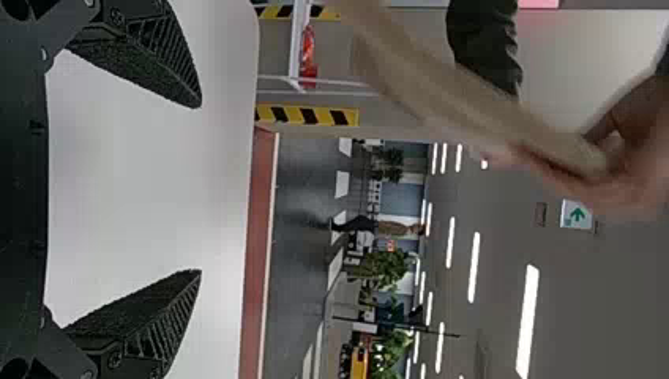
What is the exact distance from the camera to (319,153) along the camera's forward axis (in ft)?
16.297

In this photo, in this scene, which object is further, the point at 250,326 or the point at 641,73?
the point at 250,326

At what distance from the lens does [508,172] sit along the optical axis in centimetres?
492.9

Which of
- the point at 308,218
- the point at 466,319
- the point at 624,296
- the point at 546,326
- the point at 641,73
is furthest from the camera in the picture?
the point at 466,319

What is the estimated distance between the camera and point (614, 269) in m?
2.491

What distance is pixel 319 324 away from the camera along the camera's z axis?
6.073 m

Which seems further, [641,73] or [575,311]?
[575,311]

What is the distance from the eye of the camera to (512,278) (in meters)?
4.429

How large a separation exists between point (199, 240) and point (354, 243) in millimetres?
9082

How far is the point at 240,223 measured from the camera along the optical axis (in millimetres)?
509

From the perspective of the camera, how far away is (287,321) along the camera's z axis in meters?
4.073

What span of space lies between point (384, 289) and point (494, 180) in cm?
461.5

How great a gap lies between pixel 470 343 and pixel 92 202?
678.2 centimetres

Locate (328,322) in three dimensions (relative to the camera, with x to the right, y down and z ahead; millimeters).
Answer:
(-116, 2735, 6920)

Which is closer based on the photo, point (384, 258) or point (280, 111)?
point (280, 111)

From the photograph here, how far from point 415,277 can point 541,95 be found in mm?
8567

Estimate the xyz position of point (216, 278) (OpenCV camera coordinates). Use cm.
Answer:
(-15.6, 12.0, 45.2)

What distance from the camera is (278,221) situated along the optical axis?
3.430 metres

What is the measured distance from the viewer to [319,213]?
536.1cm

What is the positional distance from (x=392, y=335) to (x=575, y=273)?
8.744 meters

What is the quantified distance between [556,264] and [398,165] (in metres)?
6.337

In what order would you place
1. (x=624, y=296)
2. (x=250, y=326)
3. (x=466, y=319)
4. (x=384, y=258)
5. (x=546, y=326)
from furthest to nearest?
(x=384, y=258) → (x=466, y=319) → (x=546, y=326) → (x=250, y=326) → (x=624, y=296)

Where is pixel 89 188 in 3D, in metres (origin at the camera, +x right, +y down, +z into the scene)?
(-0.180, 0.000, 0.249)
